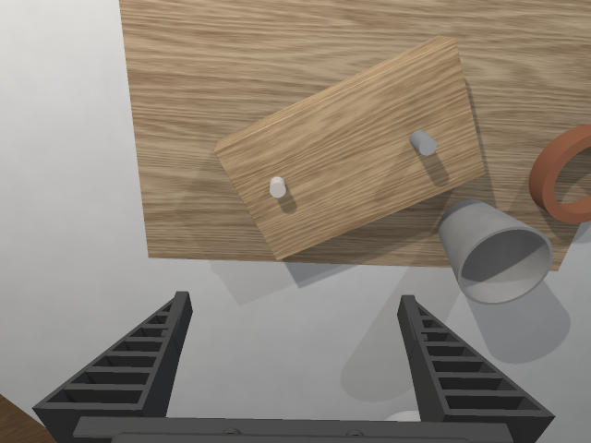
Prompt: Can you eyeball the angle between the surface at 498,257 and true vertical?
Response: About 9°

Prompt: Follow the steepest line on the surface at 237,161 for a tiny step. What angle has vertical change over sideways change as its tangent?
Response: About 0°

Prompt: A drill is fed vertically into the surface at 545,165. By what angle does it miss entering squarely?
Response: About 89°

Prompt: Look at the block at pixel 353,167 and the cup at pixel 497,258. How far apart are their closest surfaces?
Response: About 3 centimetres

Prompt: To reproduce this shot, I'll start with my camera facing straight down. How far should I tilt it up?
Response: About 29°

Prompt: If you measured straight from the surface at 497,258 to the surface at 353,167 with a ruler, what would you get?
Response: About 19 centimetres

